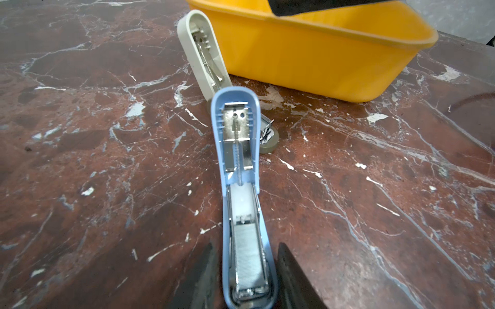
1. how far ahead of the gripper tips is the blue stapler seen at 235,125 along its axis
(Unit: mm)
36 mm.
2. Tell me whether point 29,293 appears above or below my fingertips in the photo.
Below.
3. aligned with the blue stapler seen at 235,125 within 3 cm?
No.
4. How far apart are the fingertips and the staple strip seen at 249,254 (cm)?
0.7 cm.
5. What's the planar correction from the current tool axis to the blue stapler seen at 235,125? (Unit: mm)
Left 5 mm, up 56 mm.
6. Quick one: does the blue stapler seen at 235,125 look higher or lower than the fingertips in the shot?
Higher.
